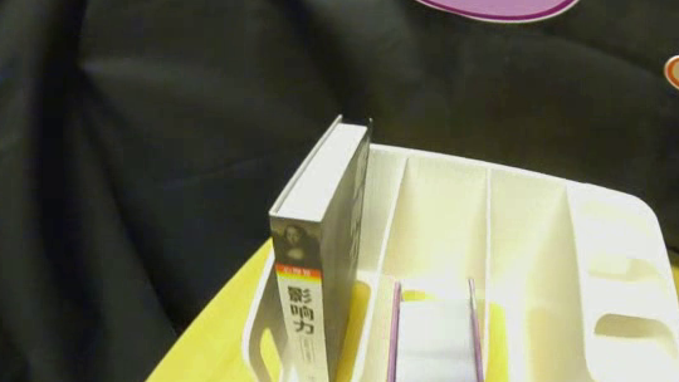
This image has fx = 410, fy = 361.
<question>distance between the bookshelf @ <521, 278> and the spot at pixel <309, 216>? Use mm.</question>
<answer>338mm</answer>
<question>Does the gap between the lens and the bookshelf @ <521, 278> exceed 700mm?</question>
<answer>no</answer>
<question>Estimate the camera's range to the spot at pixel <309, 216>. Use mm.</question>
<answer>182mm</answer>
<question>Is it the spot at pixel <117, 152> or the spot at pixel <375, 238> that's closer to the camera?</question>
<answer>the spot at pixel <375, 238></answer>
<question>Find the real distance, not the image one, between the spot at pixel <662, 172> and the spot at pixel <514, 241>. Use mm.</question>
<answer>250mm</answer>
